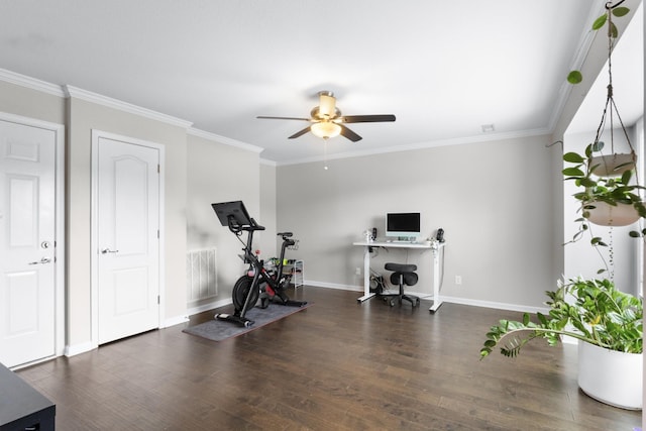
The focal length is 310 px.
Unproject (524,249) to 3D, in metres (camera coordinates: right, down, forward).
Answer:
(2.76, 0.47, 4.30)

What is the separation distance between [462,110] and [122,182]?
3.84 m

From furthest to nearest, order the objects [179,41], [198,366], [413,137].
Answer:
[413,137]
[198,366]
[179,41]

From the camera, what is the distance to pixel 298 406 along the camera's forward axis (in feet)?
7.05

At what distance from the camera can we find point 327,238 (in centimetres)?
591

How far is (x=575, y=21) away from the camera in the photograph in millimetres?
2014

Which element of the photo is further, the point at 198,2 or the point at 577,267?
the point at 577,267

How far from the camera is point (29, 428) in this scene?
2.44 ft

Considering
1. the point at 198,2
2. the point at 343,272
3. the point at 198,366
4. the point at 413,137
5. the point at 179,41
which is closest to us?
the point at 198,2

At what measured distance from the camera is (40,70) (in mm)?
2643

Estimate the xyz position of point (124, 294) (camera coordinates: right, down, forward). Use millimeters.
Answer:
(-2140, 850, 3393)

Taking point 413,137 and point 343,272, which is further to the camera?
point 343,272

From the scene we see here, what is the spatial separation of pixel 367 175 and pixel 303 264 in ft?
7.01

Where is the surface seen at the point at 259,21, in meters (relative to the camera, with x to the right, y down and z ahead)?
(-0.41, -1.25, 2.03)

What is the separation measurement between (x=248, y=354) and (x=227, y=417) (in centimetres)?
94

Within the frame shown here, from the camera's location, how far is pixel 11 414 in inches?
28.7

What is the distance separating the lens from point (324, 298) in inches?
200

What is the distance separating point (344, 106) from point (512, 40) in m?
1.64

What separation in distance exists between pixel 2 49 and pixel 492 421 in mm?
4301

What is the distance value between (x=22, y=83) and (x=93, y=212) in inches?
48.9

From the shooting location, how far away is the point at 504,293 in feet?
14.6

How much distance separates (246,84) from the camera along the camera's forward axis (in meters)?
2.91
